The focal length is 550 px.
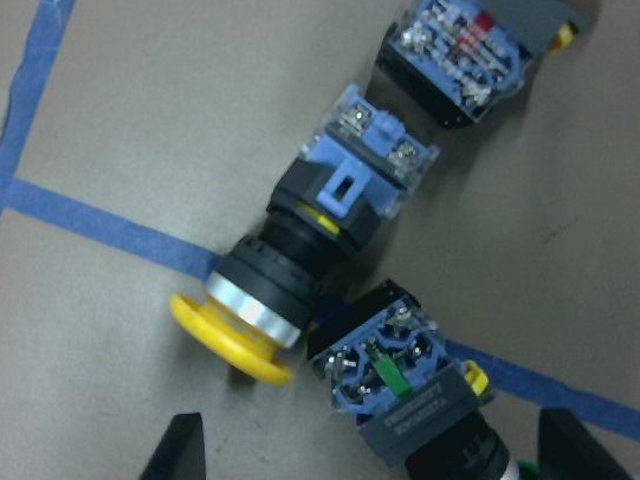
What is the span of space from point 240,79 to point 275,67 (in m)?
0.011

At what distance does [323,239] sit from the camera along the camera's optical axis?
0.140 metres

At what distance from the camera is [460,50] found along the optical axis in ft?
0.439

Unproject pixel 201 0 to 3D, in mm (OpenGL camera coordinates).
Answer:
(-37, 74, -167)

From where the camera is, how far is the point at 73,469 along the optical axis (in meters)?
0.182

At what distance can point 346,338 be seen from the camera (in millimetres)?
148

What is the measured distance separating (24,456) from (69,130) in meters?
0.107

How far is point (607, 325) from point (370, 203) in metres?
0.098

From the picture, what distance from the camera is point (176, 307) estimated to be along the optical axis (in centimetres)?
13.7

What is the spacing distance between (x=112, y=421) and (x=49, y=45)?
121 mm

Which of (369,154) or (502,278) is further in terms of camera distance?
(502,278)

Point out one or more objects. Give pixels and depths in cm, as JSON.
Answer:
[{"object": "yellow-capped switch", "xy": [296, 260], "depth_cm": 14.0}]

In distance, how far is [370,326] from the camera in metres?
0.146

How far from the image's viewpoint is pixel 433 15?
0.437 feet

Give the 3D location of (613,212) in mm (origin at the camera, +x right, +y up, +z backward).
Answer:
(95, 9, -176)

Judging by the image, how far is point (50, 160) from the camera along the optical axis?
17.1 centimetres
